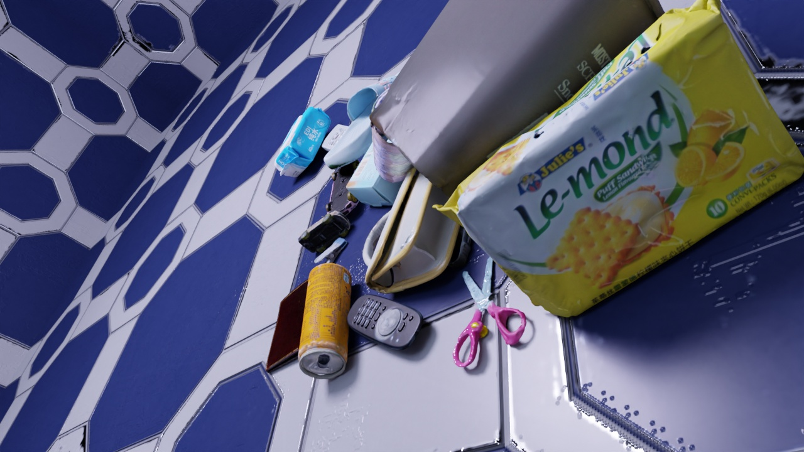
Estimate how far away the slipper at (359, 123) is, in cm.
97.0
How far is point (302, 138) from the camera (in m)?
1.131
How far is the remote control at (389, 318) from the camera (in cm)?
65.8
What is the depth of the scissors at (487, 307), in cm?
56.6
